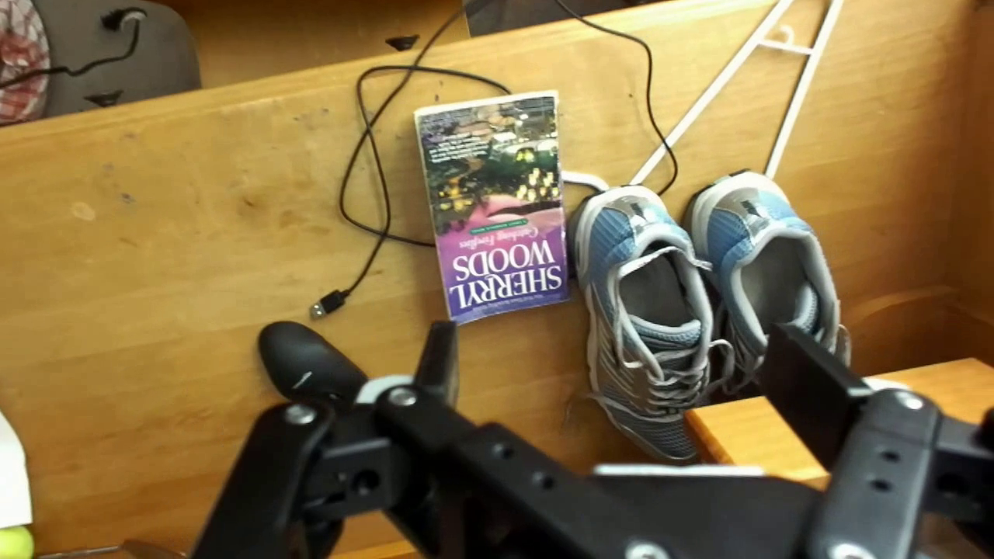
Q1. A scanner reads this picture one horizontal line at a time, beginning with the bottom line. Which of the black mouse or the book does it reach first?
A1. the black mouse

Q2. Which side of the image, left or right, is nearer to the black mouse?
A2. left

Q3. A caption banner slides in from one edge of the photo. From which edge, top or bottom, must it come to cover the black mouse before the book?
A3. bottom

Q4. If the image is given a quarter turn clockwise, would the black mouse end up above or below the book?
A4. above

